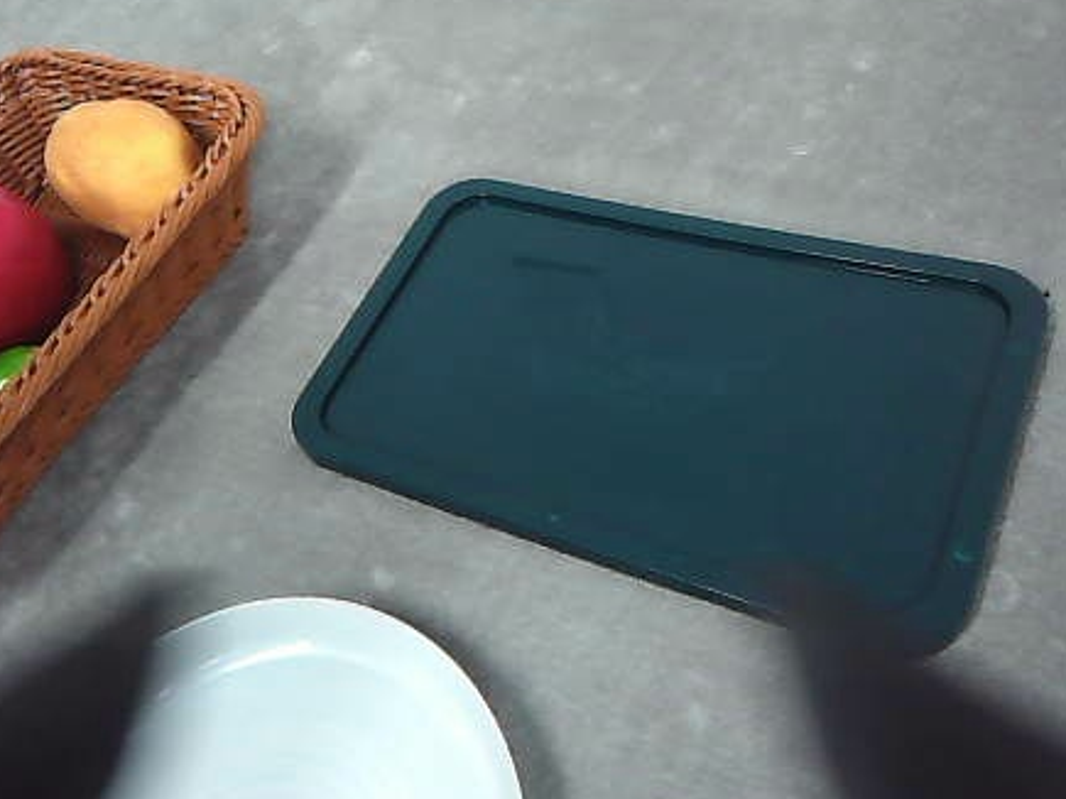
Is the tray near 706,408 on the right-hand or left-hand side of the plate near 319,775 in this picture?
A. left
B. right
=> B. right
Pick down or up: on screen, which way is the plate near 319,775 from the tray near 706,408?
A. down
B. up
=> A. down
